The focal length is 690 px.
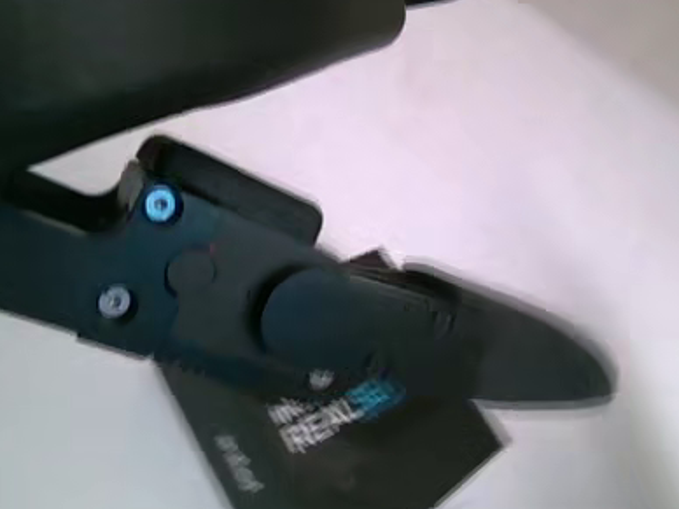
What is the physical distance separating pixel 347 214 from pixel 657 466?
7.20 inches

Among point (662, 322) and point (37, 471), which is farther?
point (662, 322)

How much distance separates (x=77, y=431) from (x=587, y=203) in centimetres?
27.4

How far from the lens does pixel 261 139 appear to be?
0.304m

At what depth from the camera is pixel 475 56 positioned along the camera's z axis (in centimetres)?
38.5

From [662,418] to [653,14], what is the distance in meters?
0.268

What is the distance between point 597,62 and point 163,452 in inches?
13.48

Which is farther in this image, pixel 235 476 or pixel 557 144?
pixel 557 144

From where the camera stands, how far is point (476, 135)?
35.8 centimetres

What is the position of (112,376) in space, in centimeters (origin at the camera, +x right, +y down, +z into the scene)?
(-7.5, 4.0, 23.4)

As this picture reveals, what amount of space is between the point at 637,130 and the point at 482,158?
12.4cm

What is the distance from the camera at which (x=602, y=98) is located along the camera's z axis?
0.407 m

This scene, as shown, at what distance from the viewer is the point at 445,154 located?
345 millimetres

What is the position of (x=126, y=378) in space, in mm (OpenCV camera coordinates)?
(-71, 41, 236)

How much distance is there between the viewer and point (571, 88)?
401mm

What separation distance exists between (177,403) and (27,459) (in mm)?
49

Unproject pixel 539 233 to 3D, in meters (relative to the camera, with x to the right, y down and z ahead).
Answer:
(0.102, -0.011, 0.347)

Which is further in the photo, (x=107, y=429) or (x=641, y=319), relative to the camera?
(x=641, y=319)

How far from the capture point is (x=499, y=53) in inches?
15.48

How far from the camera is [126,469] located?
22.4 centimetres

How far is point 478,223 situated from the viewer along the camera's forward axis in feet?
1.096
